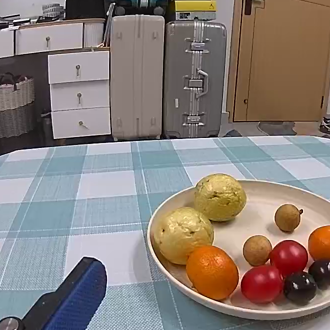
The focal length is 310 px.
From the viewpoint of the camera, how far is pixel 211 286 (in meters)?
0.236

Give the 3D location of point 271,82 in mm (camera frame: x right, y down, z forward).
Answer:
(1019, -818, 2809)

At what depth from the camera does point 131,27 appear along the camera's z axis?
1652 mm

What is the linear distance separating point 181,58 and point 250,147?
1.340 metres

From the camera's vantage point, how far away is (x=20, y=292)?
0.258 metres

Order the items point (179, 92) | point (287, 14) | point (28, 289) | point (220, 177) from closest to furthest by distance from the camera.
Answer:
1. point (28, 289)
2. point (220, 177)
3. point (179, 92)
4. point (287, 14)

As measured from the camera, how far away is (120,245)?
1.086 feet

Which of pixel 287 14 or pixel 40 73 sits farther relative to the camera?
pixel 287 14

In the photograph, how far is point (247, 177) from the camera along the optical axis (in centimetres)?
47.6

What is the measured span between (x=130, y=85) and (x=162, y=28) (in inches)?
15.26

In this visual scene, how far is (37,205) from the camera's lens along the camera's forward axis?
0.407m

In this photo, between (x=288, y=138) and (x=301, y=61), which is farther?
(x=301, y=61)

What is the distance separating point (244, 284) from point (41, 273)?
7.91 inches

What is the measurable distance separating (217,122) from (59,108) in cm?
102.4

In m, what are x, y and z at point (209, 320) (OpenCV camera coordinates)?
(0.032, 0.130, 0.232)

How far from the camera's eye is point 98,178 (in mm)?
485

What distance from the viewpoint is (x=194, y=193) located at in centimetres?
38.2

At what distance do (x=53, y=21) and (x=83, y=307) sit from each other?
1829 millimetres

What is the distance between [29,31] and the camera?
153.2 cm

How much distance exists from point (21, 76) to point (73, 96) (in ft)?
1.327

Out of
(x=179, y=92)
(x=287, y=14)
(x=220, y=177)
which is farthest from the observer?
(x=287, y=14)

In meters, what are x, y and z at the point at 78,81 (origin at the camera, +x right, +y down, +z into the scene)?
(-0.521, -0.477, 1.709)

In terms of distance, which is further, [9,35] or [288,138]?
[9,35]
